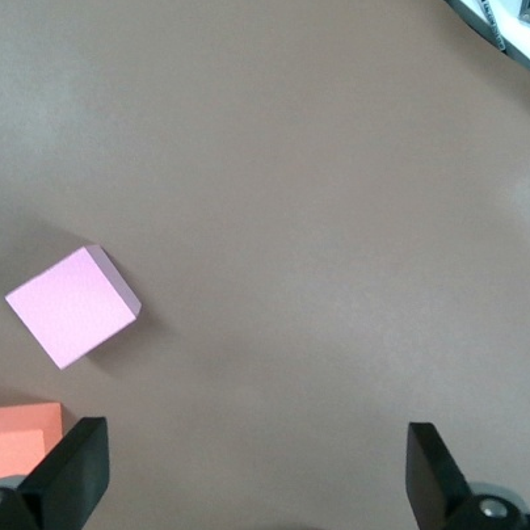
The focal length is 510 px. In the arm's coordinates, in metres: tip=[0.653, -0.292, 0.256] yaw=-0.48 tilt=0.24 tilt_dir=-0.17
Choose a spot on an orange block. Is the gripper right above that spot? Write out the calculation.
Orange block: pixel (1, 442)
Going straight down, the gripper lands at: (206, 327)
Offset right in the picture: about -0.140 m
Offset up in the picture: about -0.060 m
Picture right, in the arm's axes = (cos(yaw), sin(yaw)) = (cos(-0.48), sin(-0.48)) = (0.887, -0.462)
Picture up, in the arm's axes = (-sin(yaw), cos(yaw)) = (0.462, 0.887)
Move = offset right * picture right + offset up * picture up = -0.140 * (0.887, -0.462) + (-0.060) * (0.462, 0.887) = (-0.152, 0.011) m
Goal = tip + move = (0.653, -0.292) + (-0.152, 0.011) = (0.501, -0.281) m
Distance to move = sqrt((-0.152)^2 + 0.011^2) = 0.152 m
Lined up (within 0.02 m)? 0.152 >= 0.02, so no
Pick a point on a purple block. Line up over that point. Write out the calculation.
Purple block: pixel (78, 305)
Going straight down, the gripper lands at: (206, 327)
Offset right in the picture: about -0.089 m
Offset up in the picture: about 0.029 m
Picture right, in the arm's axes = (cos(yaw), sin(yaw)) = (cos(-0.48), sin(-0.48)) = (0.887, -0.462)
Picture up, in the arm's axes = (-sin(yaw), cos(yaw)) = (0.462, 0.887)
Move = offset right * picture right + offset up * picture up = -0.089 * (0.887, -0.462) + 0.029 * (0.462, 0.887) = (-0.066, 0.067) m
Goal = tip + move = (0.653, -0.292) + (-0.066, 0.067) = (0.587, -0.225) m
Distance to move = sqrt((-0.066)^2 + 0.067^2) = 0.094 m
Lined up before moving (within 0.02 m)? 0.094 >= 0.02, so no
